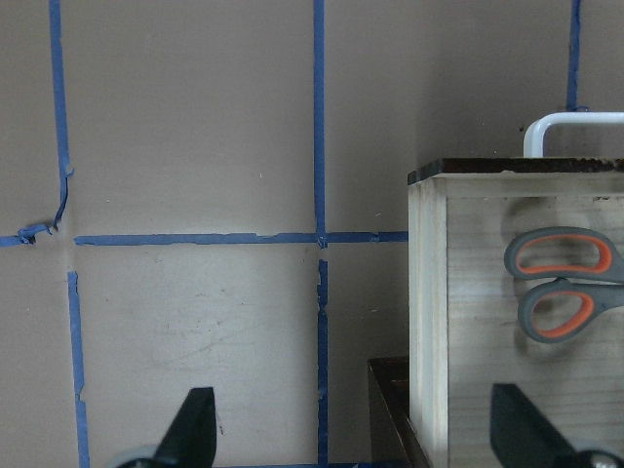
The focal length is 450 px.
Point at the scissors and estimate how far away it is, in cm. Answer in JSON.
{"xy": [599, 297], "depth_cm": 33.1}
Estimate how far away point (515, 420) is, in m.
0.128
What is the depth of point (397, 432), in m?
0.321
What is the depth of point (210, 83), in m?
0.427
